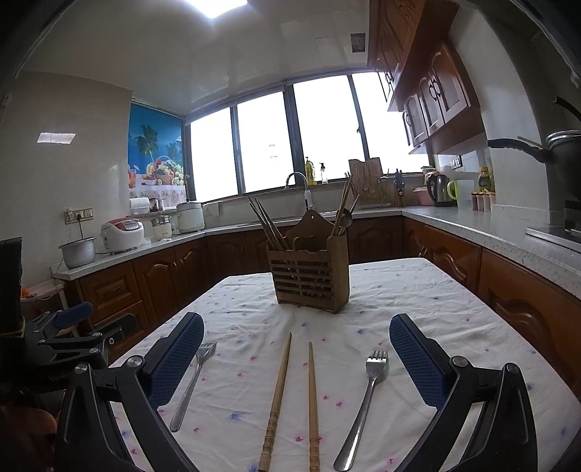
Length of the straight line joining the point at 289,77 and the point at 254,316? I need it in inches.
84.1 inches
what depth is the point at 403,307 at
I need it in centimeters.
32.5 centimeters
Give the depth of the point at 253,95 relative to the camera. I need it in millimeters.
1791 millimeters
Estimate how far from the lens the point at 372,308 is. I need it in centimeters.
34.9 centimeters
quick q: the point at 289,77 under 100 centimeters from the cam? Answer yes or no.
no
